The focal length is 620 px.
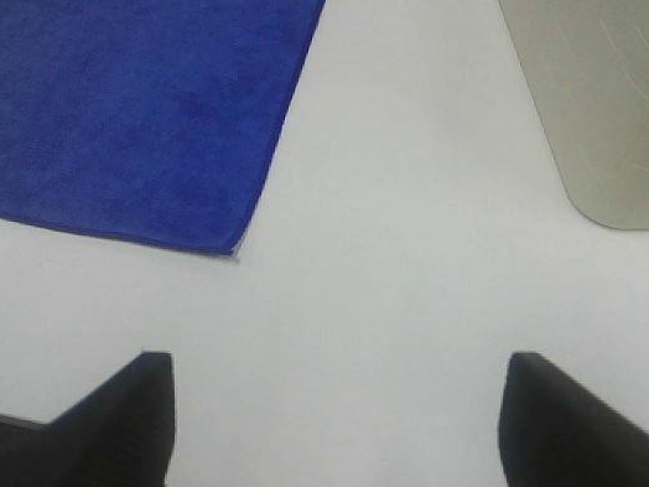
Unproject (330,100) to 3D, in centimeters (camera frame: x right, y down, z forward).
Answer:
(0.4, -10.7, 46.5)

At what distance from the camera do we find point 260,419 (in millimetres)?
332

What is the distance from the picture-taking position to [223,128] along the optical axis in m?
0.436

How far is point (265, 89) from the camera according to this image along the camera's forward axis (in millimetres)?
457

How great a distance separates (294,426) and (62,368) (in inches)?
5.28

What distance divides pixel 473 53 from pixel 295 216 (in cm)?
20.9

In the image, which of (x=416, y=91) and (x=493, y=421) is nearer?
(x=493, y=421)

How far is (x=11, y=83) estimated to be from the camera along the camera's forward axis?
1.504 feet

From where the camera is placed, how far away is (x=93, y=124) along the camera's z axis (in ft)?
1.434

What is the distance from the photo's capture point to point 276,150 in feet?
1.430

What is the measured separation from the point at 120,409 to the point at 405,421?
0.840 feet

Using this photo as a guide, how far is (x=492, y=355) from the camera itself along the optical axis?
0.350 metres

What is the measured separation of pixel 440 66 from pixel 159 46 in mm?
218

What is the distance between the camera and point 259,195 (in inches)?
16.14

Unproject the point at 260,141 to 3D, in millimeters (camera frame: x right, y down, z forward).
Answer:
(-44, -70, 430)

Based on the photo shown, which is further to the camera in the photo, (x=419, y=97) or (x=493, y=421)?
(x=419, y=97)

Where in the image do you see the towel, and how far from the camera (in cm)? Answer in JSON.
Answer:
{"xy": [118, 84], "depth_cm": 45.8}
